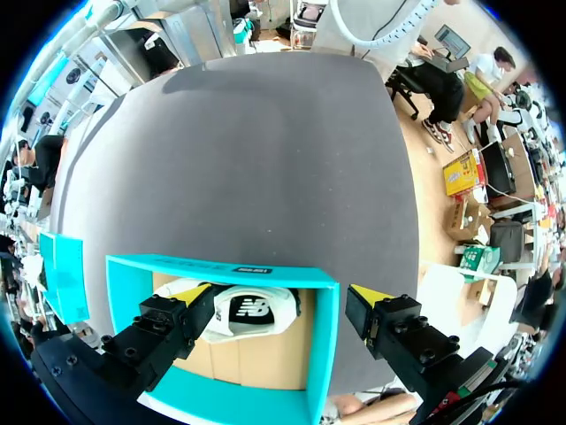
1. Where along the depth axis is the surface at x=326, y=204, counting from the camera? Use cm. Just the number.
35.3
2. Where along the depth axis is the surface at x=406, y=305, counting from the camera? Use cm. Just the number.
6.3
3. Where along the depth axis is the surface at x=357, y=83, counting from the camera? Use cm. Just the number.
40.3
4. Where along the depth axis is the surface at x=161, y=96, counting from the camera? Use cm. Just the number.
43.1
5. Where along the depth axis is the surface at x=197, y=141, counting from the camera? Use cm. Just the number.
38.9
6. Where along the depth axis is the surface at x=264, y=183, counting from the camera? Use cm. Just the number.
36.4
